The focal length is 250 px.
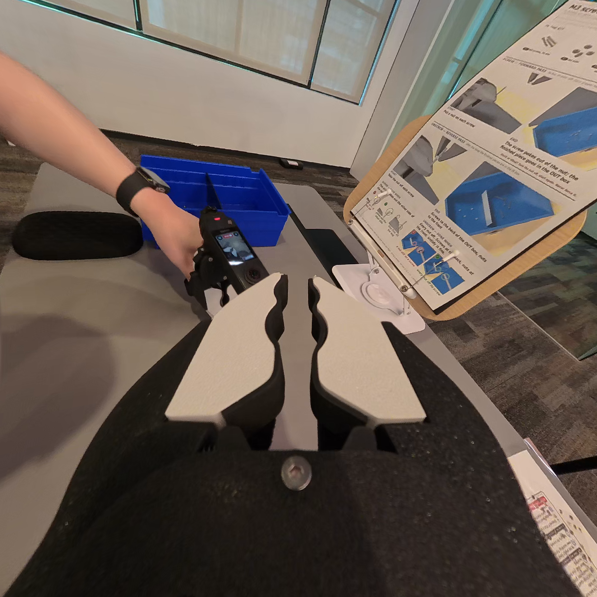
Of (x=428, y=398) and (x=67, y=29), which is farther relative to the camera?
(x=67, y=29)

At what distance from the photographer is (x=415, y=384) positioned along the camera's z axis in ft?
0.232

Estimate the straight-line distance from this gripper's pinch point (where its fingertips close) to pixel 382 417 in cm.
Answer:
9.2

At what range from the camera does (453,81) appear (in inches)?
131.78

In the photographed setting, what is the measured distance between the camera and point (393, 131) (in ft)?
10.293

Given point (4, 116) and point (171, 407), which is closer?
point (171, 407)

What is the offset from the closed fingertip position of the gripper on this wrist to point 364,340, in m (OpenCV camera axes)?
(0.023, 0.025, -0.058)

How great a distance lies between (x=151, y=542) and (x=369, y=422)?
0.047m

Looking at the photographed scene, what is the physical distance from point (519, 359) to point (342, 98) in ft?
10.441

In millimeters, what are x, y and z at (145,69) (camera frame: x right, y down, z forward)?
(-1266, -1896, 2074)

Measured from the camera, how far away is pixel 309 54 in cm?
251.4

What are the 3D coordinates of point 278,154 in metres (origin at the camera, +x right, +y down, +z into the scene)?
(-0.247, -1.743, 3.036)

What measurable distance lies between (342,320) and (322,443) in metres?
0.327

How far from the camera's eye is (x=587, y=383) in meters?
1.826

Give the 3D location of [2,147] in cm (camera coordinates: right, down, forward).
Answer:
(-207.4, -105.7, 175.4)

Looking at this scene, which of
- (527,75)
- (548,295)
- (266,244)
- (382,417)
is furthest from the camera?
(548,295)

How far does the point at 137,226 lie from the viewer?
1.688 ft

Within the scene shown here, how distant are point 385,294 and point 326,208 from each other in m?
0.407

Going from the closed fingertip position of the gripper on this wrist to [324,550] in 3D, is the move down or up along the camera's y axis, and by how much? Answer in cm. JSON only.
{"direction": "down", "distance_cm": 5.0}

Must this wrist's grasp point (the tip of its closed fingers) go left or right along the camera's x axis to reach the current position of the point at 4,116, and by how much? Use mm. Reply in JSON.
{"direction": "left", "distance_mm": 324}

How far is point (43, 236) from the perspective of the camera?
0.430 m

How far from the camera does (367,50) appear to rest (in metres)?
2.694

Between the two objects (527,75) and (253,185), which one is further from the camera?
(253,185)

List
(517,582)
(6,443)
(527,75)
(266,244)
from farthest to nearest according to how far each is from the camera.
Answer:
(266,244) → (527,75) → (6,443) → (517,582)

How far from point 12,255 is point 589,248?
728.1 centimetres

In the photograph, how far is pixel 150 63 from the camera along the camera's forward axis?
6.754 ft

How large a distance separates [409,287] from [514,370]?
1.879m
